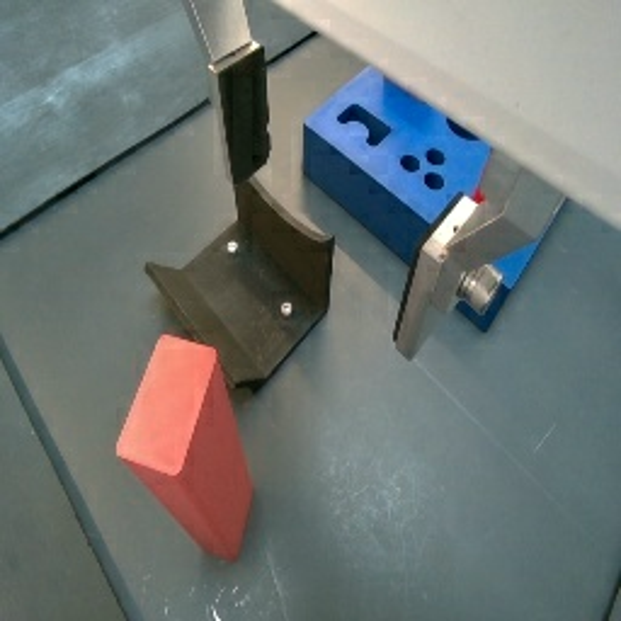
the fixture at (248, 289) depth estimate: 347 millimetres
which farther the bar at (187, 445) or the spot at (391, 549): the spot at (391, 549)
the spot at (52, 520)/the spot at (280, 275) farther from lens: the spot at (280, 275)
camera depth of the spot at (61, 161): 398 millimetres
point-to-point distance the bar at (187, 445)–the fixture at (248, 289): 215 millimetres
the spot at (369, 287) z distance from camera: 357 millimetres
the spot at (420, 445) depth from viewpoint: 293 millimetres
